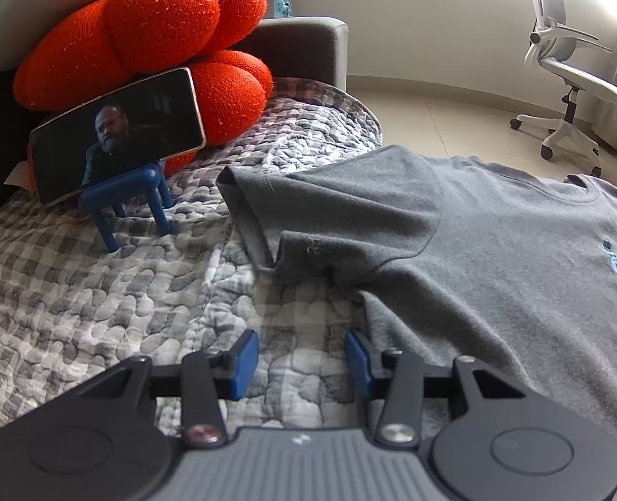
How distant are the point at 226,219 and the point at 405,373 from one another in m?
0.196

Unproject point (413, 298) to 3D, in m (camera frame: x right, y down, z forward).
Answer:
(0.054, 0.025, 0.164)

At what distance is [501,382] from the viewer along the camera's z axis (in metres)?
0.077

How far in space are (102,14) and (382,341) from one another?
0.381m

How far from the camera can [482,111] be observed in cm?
162.4

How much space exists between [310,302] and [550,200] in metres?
0.257

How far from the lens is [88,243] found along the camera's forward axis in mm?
253

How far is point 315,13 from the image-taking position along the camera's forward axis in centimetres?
157.5

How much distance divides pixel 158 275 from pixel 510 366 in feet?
0.766

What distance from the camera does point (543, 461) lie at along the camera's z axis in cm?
4.3

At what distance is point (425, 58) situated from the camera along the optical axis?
1.645m

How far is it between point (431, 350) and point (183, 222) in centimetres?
21.1

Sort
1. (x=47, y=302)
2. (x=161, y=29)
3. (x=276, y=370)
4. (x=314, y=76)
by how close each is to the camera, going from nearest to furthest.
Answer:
(x=276, y=370) < (x=47, y=302) < (x=161, y=29) < (x=314, y=76)

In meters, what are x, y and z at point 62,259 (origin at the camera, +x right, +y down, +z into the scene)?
(-0.224, 0.007, 0.242)

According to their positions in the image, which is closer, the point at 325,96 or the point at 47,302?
the point at 47,302

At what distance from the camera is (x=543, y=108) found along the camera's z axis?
1601mm

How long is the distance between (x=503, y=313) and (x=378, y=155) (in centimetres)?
19.6

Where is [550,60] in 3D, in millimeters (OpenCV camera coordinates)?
(1115, -882, 1020)

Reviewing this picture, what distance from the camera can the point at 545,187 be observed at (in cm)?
27.0

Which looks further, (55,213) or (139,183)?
(55,213)

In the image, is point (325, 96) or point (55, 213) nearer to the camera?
point (55, 213)

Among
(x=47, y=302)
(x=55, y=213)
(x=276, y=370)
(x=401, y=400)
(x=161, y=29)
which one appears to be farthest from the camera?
(x=55, y=213)

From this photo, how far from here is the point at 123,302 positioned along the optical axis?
21.0 cm
